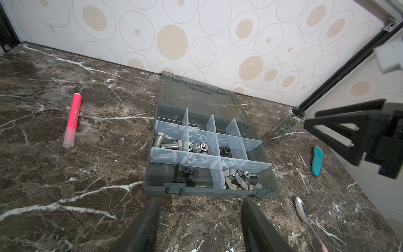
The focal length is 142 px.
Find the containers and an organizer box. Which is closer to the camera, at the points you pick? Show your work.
Containers: pixel (251, 144), depth: about 40.0 cm
Organizer box: pixel (218, 192), depth: about 27.4 cm
Compare the depths: 27.4 < 40.0
Closer to the camera: organizer box
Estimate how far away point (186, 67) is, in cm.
55.6
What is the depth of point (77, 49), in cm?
45.0
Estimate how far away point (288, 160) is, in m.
0.475
